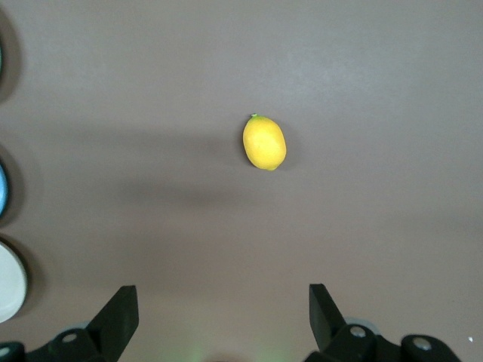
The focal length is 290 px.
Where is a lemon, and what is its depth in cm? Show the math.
Location: (264, 142)
Opposite edges: (256, 167), (272, 120)
Span in the image = √((272 - 256)² + (167 - 120)²) = 50 px
Physical span ≈ 7.7 cm
Depth = focal length × physical span / span in the image = 290 × 7.7 / 50 = 44.7 cm
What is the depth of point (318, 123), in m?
0.49
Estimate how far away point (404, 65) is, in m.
0.46
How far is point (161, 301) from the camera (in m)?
0.58
